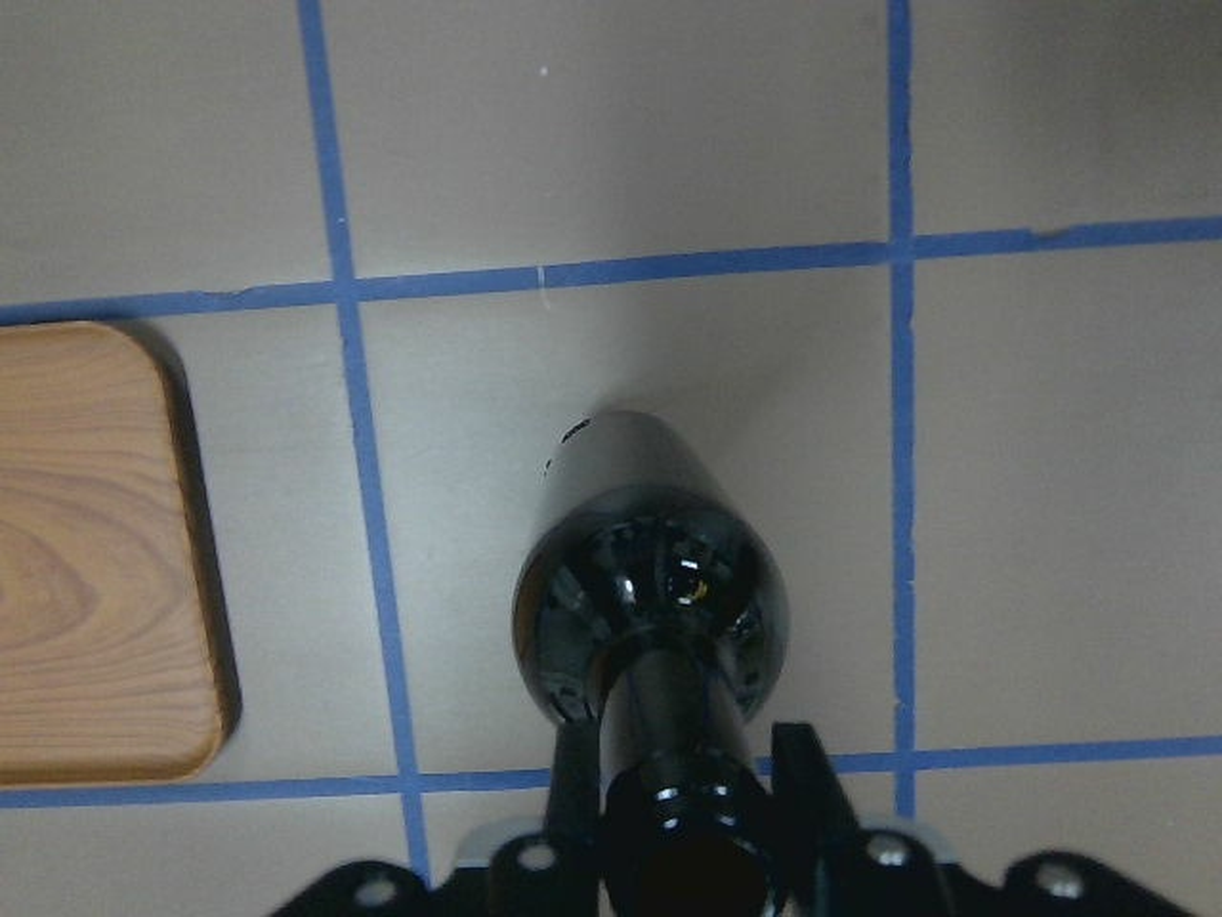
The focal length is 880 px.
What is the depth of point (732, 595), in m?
0.210
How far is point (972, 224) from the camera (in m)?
0.374
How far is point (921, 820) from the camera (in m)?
0.429
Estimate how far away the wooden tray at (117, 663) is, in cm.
43.9
